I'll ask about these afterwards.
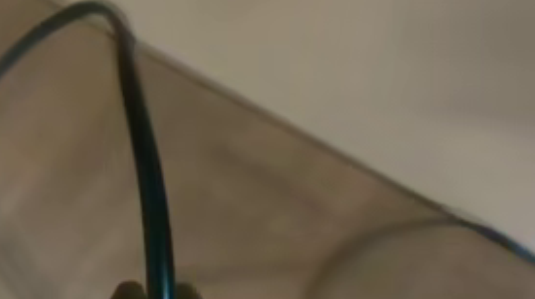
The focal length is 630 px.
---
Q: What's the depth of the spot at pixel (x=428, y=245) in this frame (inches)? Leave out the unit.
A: 16.4
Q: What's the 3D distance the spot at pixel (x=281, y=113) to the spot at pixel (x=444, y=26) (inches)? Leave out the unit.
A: 7.4
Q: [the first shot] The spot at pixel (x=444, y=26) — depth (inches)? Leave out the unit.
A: 10.2
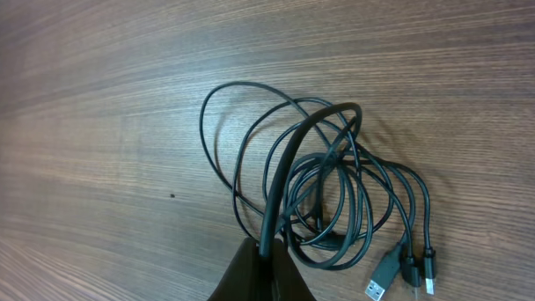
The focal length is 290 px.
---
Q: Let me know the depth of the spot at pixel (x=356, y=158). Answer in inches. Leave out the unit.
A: 9.0
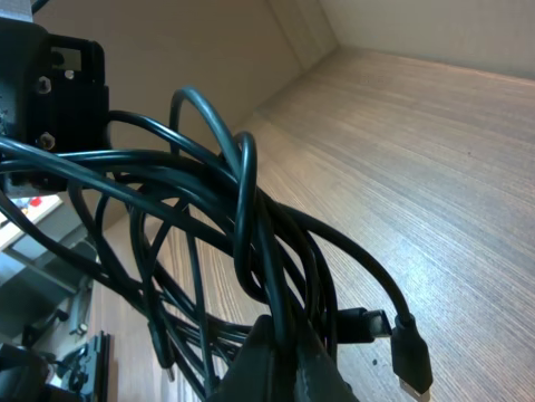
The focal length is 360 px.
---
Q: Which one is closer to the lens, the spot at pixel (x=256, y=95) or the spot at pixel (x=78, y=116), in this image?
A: spot at pixel (x=78, y=116)
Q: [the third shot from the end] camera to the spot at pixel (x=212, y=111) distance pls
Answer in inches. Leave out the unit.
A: 17.5
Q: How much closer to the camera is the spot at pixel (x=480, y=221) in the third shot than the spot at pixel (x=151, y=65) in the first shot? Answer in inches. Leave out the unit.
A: 3.3
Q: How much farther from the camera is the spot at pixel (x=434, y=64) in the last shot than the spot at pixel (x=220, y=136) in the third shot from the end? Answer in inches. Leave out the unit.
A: 7.5
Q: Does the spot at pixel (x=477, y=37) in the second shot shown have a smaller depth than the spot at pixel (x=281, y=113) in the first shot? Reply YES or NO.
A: YES
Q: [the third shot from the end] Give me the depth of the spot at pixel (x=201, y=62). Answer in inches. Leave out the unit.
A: 17.0
